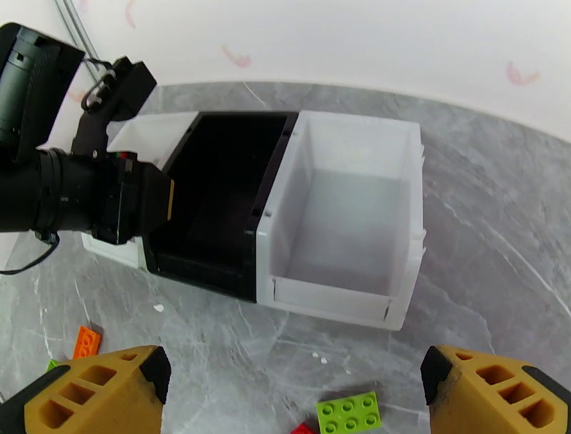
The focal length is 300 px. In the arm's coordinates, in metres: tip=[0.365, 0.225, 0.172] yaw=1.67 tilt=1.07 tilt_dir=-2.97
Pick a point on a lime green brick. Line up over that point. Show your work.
Lime green brick: at (350, 412)
Where the gripper would land: (324, 382)
Error right in the image ≈ 0.020 m
Error up in the image ≈ -0.028 m
Image right, in the arm's axes = (cos(yaw), sin(yaw)) = (cos(1.67), sin(1.67)) = (-0.099, 0.995)
Image up, in the arm's axes = (-sin(yaw), cos(yaw)) = (-0.995, -0.099)
Move = error right × image right + error up × image up = 0.020 × (-0.099, 0.995) + (-0.028) × (-0.995, -0.099) = (0.026, 0.023) m
Target = tip + move = (0.365, 0.225) + (0.026, 0.023) = (0.391, 0.248) m
Distance to move = √(0.026² + 0.023²) = 0.035 m
Already lined up (within 0.02 m)? 0.035 ≥ 0.02, so no
